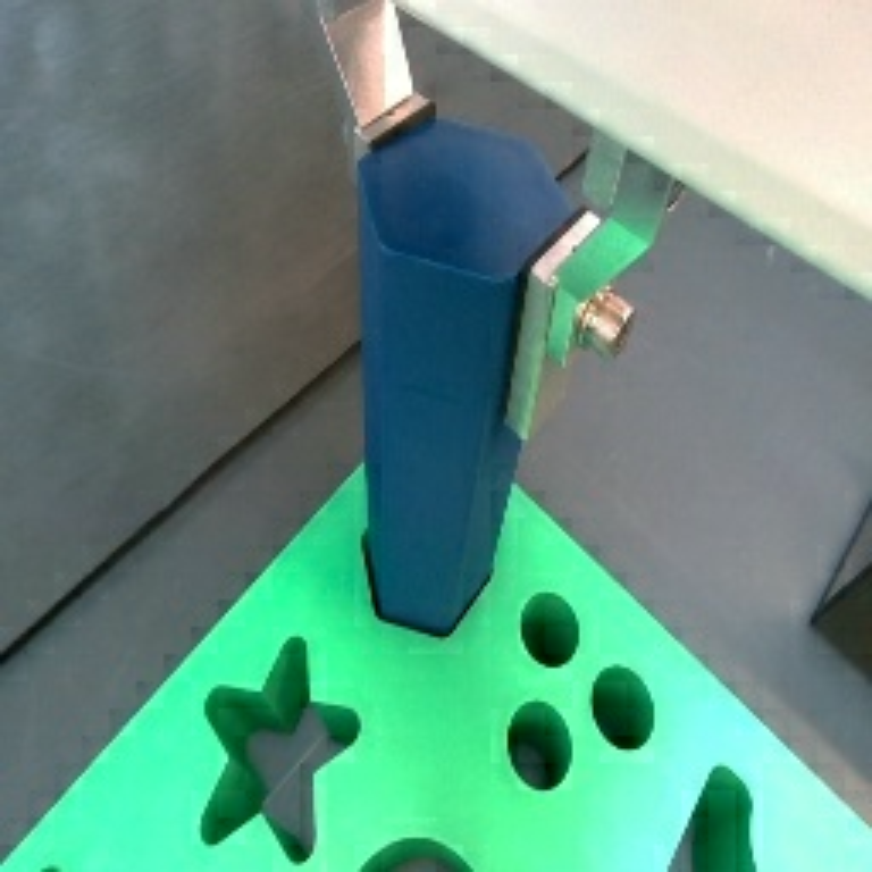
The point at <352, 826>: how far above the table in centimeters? Its height is 5.0 cm.
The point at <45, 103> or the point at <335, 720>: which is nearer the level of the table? The point at <335, 720> is lower.
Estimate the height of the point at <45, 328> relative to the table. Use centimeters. Its height is 7.1 cm.
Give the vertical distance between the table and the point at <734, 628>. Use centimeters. It's 0.0 cm up.
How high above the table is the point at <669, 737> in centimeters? Its height is 4.8 cm.
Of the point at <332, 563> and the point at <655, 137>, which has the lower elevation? The point at <332, 563> is lower.
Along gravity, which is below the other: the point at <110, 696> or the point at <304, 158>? The point at <110, 696> is lower.
